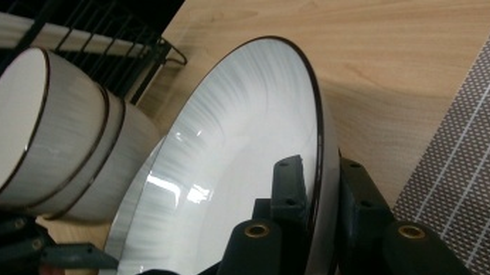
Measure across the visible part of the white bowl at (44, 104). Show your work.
Actual size ~ 9.4 cm
Edges: (46, 51), (46, 194)
Size in pixels = 194 - 51 = 143 px
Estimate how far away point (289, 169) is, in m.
0.10
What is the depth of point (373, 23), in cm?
21.3
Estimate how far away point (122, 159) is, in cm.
22.7
